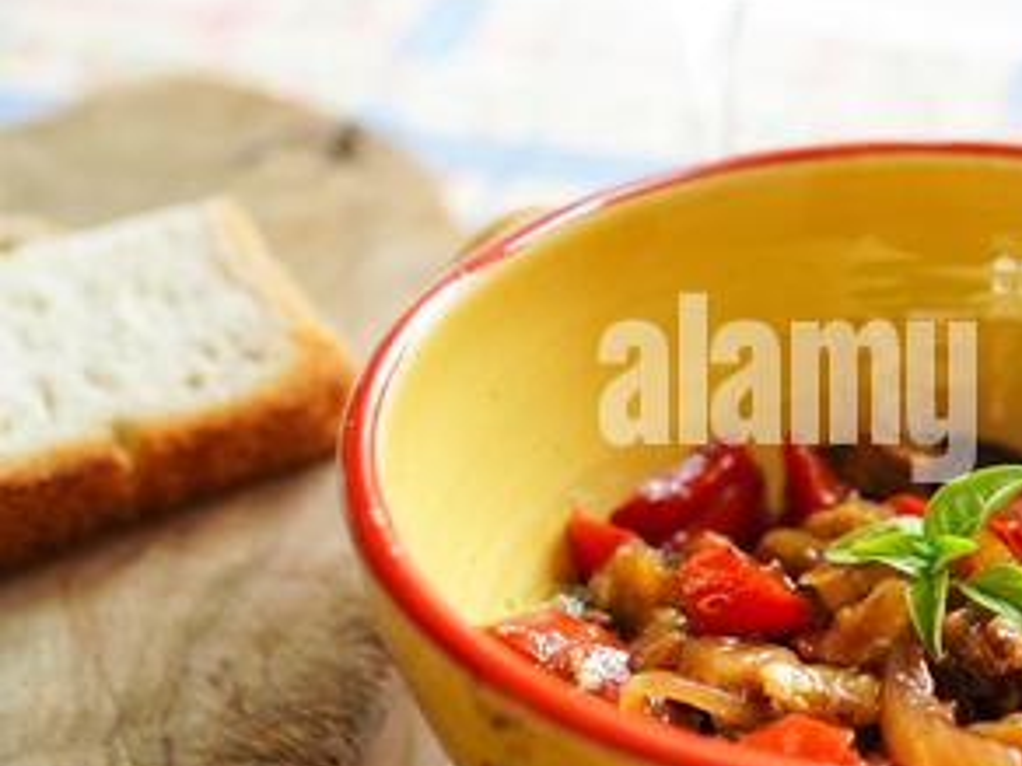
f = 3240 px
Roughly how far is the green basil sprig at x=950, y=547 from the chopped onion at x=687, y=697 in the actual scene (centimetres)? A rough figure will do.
4 cm.

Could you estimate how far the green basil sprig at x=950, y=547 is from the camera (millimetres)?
433 mm.

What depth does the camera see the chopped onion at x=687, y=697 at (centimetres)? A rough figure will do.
43 cm.

